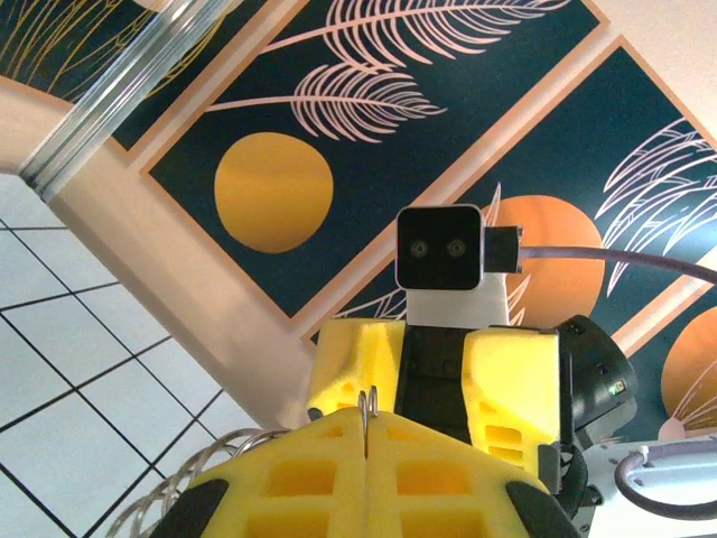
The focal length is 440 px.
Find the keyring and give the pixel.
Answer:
(366, 401)

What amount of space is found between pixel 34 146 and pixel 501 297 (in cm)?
69.1

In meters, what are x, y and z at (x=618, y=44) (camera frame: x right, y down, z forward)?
(0.365, -0.315, 0.609)

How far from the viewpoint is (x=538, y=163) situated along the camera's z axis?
634mm

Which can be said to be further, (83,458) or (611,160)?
(611,160)

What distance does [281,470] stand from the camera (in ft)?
0.233

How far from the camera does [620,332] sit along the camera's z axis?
2.157ft

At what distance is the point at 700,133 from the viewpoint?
2.024ft

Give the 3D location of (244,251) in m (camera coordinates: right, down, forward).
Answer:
(-0.169, -0.030, 0.670)

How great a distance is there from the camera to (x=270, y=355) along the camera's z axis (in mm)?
686

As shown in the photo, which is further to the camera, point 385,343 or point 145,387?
point 145,387

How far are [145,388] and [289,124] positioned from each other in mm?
402

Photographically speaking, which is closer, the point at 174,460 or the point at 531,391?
the point at 531,391

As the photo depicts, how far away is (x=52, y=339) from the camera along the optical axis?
0.426m

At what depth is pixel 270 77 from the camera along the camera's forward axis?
639mm

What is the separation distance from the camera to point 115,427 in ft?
1.341

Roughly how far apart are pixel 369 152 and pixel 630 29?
0.396 meters

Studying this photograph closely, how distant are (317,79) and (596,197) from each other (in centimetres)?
43.7
